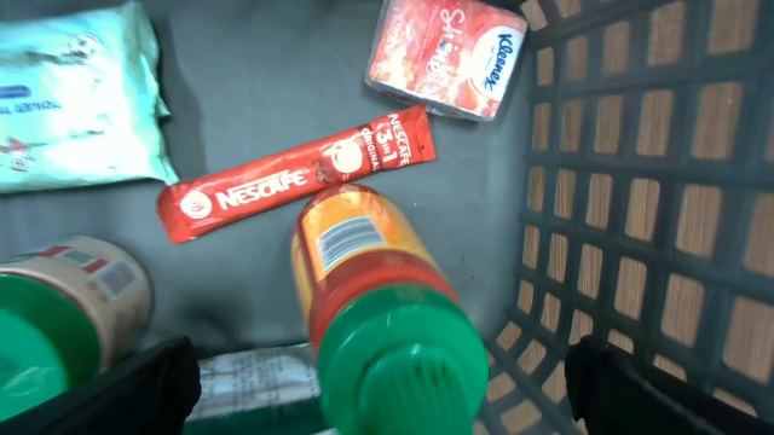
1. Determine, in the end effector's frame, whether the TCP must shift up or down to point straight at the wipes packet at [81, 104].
The gripper should go up.
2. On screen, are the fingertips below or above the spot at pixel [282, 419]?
In the 2D image, the fingertips are above the spot at pixel [282, 419].
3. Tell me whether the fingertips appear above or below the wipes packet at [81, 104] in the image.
The fingertips appear below the wipes packet at [81, 104] in the image.
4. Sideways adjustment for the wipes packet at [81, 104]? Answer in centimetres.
Best guess: 13.7cm to the left.
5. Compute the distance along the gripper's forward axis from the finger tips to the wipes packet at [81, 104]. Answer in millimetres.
107mm from the fingertips.
